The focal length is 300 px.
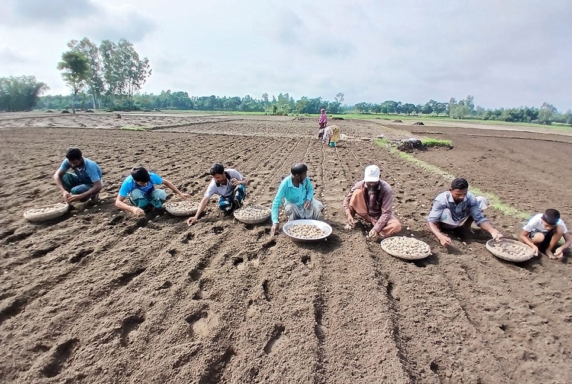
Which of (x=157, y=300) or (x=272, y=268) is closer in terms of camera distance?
(x=157, y=300)

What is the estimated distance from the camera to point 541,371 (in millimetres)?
2357

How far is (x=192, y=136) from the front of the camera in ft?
52.0

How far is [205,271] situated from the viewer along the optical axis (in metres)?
3.50

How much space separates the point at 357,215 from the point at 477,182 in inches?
189

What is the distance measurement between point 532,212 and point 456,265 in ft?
10.5

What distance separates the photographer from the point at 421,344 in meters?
2.57

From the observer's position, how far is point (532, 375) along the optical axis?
7.64 feet

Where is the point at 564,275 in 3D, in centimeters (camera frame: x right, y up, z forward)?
(327, -98, 354)

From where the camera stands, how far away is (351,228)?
4.57m

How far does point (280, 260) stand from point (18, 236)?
3.59 metres

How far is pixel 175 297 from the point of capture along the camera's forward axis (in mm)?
3008

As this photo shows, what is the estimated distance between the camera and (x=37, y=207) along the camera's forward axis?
5.10 metres

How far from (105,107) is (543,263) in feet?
264

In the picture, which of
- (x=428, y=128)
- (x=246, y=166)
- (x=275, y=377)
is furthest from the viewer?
(x=428, y=128)

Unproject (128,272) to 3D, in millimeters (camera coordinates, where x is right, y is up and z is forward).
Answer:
(-1761, -906, 3379)

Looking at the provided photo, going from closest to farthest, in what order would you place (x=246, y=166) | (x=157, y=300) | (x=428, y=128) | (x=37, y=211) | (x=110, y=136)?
(x=157, y=300) < (x=37, y=211) < (x=246, y=166) < (x=110, y=136) < (x=428, y=128)

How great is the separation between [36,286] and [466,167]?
1070cm

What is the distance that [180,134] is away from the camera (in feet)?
54.6

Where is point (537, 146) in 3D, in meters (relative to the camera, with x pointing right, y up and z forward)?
(14.06, 2.53, 16.88)

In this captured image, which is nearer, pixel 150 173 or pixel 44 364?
pixel 44 364

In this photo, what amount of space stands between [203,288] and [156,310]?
0.51 metres

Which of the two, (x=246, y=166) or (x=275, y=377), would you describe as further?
(x=246, y=166)
